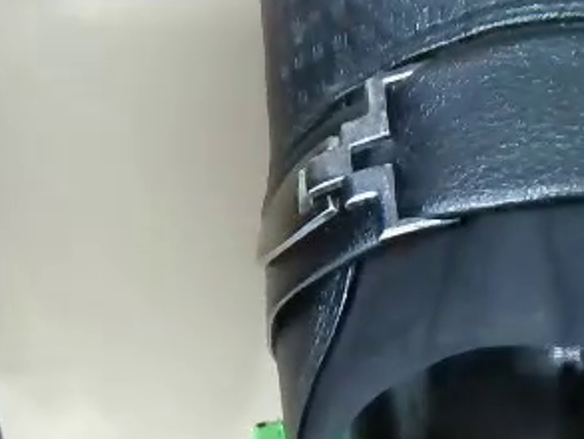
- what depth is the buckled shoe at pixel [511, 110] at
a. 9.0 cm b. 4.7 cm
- a
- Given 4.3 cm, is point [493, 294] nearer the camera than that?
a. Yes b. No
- b
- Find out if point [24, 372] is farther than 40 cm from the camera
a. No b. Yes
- a
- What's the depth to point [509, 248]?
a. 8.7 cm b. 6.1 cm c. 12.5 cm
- a
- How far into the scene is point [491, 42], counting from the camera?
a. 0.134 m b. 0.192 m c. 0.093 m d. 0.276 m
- c
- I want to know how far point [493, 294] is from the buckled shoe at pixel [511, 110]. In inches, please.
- 0.9 in
